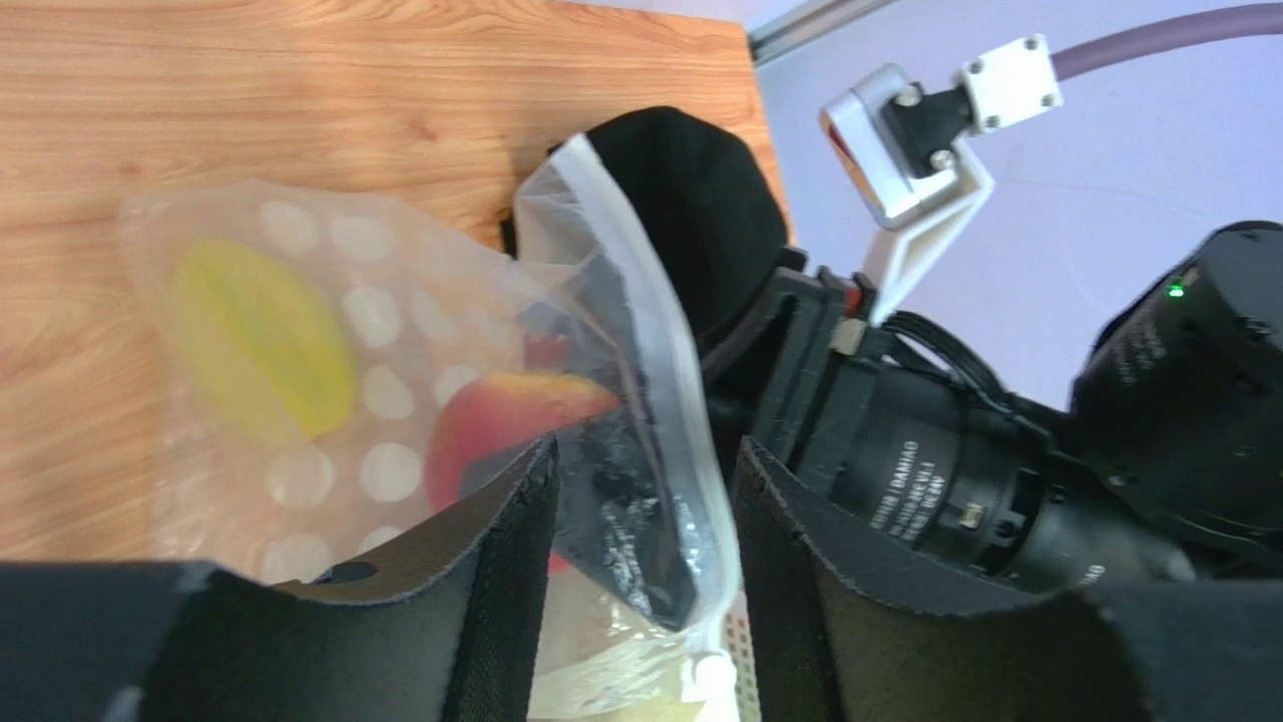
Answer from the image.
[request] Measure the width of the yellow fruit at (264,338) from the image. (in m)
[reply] Just about 0.067 m.
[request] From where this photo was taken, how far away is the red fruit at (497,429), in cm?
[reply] 20.1 cm, roughly.
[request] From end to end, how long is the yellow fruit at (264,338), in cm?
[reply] I'd say 10.6 cm.
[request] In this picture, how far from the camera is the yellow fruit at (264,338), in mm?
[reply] Its depth is about 311 mm.
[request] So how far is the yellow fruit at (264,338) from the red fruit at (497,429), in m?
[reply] It comes to 0.181 m.
